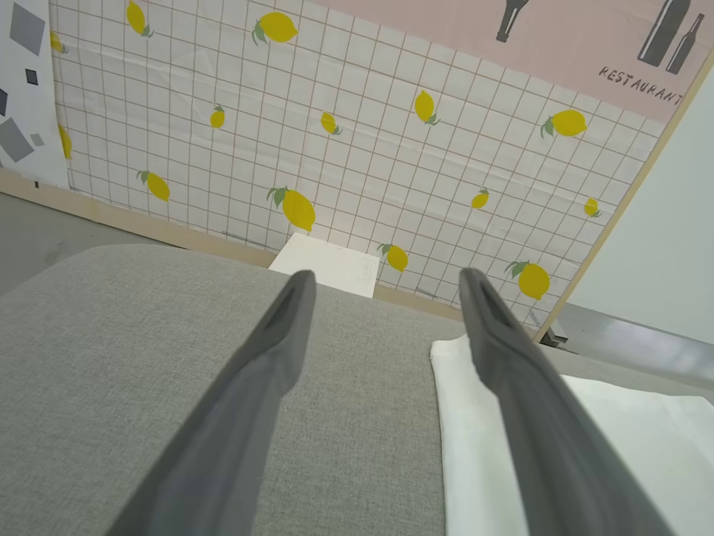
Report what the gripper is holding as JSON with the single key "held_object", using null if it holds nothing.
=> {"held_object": null}
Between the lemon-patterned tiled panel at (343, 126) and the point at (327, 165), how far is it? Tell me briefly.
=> About 8.8cm apart.
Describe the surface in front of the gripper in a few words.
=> Grey fabric-like surface
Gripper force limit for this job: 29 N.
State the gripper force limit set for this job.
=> 29 N
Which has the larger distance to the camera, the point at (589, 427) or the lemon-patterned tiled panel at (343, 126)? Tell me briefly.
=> It would be the lemon-patterned tiled panel at (343, 126).
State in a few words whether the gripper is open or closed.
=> The gripper is open
